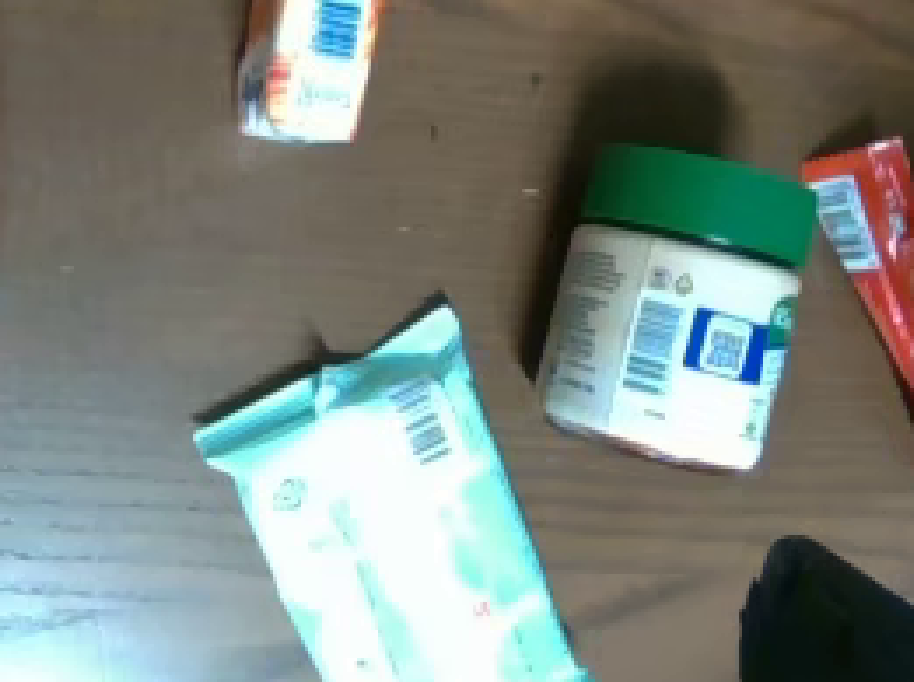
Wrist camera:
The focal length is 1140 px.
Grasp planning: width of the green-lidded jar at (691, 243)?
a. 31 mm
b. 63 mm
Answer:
b.
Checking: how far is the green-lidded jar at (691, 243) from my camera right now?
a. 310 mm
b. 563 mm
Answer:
a.
